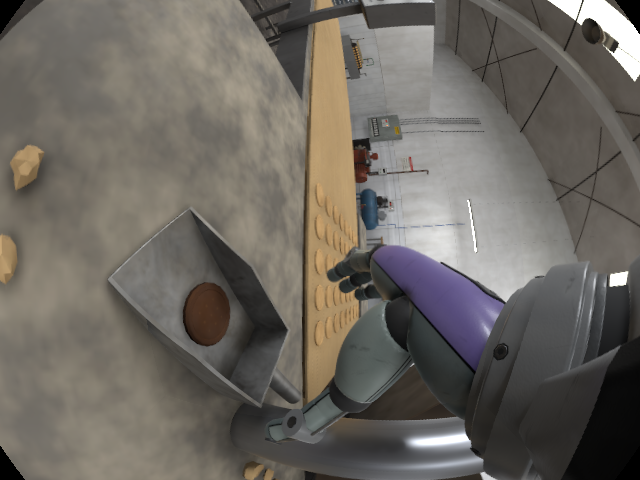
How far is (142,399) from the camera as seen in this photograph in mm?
94

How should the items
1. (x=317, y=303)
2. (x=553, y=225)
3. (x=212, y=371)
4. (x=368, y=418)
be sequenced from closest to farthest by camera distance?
(x=212, y=371)
(x=317, y=303)
(x=368, y=418)
(x=553, y=225)

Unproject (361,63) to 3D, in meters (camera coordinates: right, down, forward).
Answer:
(0.996, -4.238, 4.302)

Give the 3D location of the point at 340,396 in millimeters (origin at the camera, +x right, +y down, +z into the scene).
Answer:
(9, 69, 85)

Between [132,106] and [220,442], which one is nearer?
[132,106]

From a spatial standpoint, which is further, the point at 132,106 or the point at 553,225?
the point at 553,225

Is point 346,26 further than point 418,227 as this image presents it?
No

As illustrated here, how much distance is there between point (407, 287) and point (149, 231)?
0.520 ft

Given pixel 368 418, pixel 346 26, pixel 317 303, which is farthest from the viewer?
pixel 346 26

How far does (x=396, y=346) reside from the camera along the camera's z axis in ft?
0.235

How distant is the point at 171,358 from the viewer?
129 mm

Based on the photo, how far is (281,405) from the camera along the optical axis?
0.270 meters

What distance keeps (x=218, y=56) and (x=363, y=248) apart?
1158 millimetres

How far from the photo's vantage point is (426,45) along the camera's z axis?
3794 millimetres

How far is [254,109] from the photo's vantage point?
0.259 meters

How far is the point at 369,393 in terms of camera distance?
0.255 ft

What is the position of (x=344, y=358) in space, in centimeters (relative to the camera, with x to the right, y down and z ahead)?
(1.0, 4.8, 8.4)

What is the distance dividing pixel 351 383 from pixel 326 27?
1.387 meters

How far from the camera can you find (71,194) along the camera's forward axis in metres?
0.070

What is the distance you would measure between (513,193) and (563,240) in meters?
2.296

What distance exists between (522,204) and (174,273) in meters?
7.576

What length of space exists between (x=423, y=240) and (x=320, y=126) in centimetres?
566.0

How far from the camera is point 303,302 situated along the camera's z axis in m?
0.446
